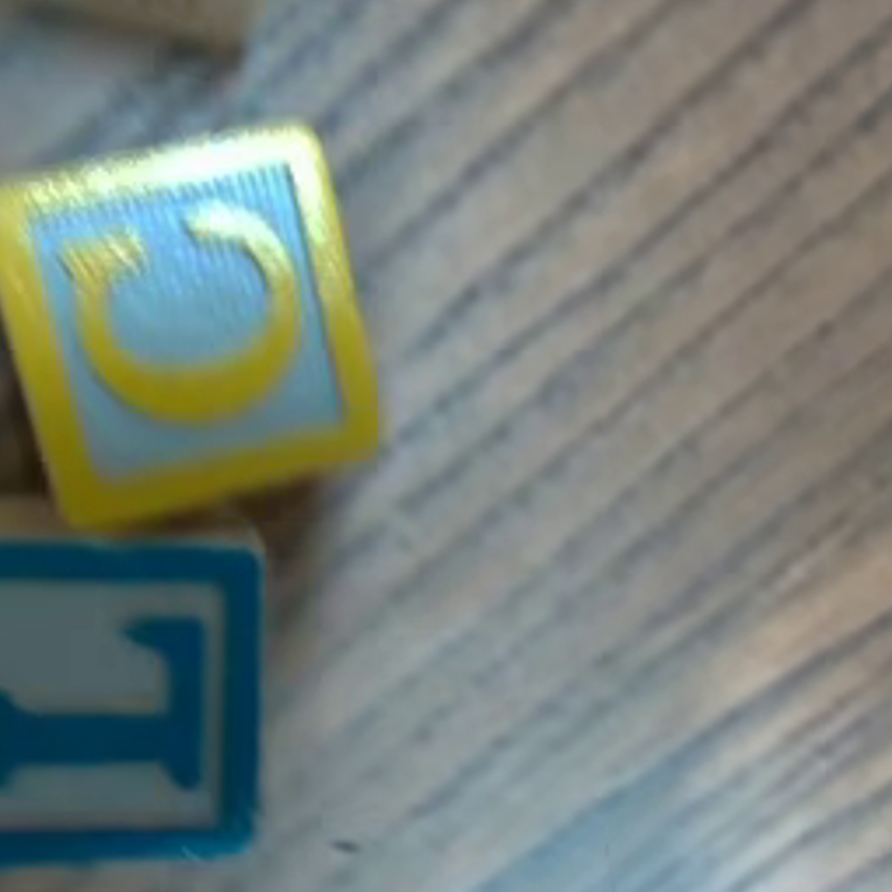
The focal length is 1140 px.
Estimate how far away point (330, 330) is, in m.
0.100
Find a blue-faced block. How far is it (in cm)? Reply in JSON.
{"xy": [85, 634], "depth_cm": 10.0}
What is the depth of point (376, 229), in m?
0.131
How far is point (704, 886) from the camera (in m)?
0.152
